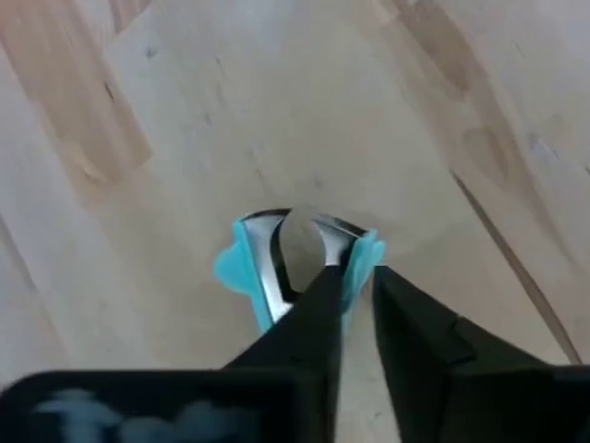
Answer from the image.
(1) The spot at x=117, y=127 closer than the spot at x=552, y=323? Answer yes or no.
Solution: No.
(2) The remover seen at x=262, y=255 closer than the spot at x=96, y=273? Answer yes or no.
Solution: Yes.
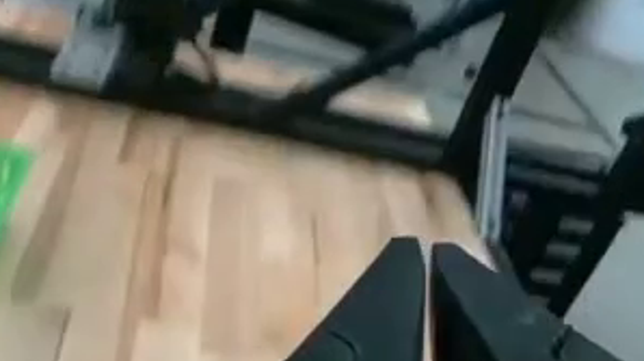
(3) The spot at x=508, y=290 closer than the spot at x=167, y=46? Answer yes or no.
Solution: Yes.
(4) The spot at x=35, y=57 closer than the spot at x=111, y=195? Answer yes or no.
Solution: No.
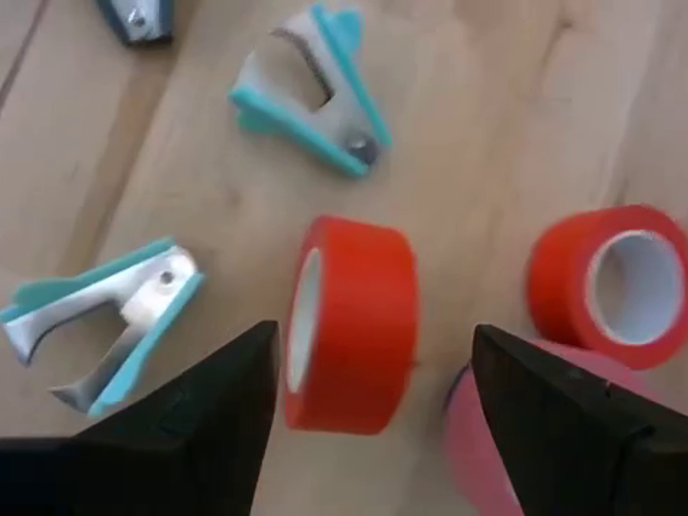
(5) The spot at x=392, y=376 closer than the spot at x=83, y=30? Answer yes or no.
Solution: Yes.
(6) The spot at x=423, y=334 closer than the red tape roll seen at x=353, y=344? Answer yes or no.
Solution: No.
